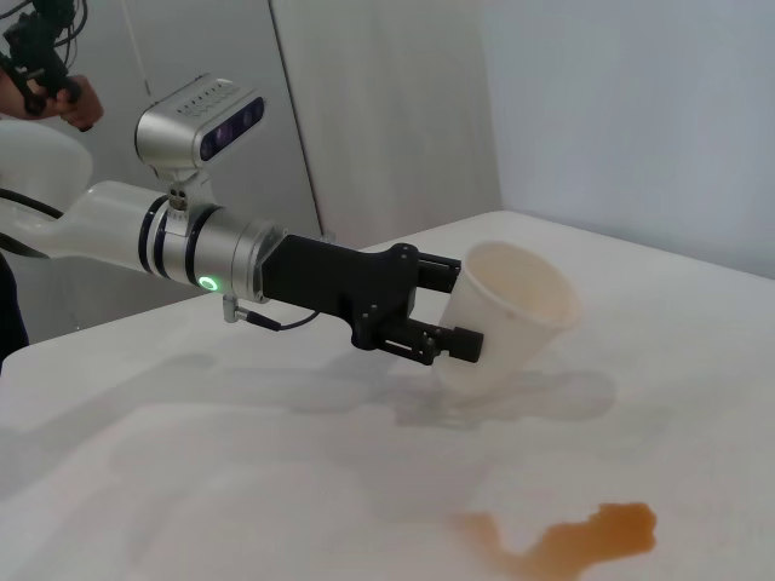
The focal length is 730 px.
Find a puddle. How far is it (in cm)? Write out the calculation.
Position in the image: (569, 538)
Endpoints: (474, 550), (655, 537)
Size in pixels = sqrt((655 - 474)**2 + (550 - 537)**2) = 181 px
True size ~ 8.2 cm
Distance = focal length * true size / size in pixels = 730 * 8.2 / 181 = 33.1 cm
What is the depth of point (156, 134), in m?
0.401
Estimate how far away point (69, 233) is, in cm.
44.0
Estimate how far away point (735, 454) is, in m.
0.385
